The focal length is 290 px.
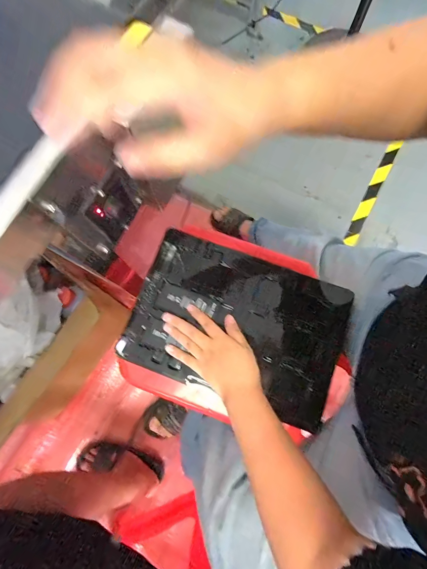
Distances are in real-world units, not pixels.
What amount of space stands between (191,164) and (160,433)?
678 millimetres

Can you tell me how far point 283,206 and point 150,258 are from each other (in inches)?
28.99

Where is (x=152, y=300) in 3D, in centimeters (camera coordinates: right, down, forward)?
(-10.0, 2.7, 46.9)

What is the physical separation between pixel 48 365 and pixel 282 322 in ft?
2.02

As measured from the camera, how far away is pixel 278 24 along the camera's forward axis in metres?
1.25

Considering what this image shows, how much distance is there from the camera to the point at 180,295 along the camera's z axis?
475 millimetres

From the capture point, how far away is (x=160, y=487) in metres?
0.83

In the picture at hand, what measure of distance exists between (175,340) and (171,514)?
0.56m

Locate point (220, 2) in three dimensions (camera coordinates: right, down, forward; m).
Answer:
(0.031, -1.208, 1.232)

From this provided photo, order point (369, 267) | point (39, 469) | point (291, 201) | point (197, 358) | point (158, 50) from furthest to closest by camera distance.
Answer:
point (291, 201)
point (39, 469)
point (369, 267)
point (197, 358)
point (158, 50)

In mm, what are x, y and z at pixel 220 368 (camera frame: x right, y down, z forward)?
(9, 117, 398)

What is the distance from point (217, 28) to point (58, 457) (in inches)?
74.16

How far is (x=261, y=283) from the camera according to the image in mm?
484

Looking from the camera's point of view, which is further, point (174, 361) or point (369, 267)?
point (369, 267)

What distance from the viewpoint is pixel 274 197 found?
107.1 cm

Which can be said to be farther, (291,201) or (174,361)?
(291,201)

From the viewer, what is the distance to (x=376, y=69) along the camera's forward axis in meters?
0.21

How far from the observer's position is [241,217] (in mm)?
986

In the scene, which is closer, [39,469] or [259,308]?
[259,308]

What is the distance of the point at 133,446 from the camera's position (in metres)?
0.89

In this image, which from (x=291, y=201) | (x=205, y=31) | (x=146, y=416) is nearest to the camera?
(x=146, y=416)

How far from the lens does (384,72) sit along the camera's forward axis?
212 millimetres

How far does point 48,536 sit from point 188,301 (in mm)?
443
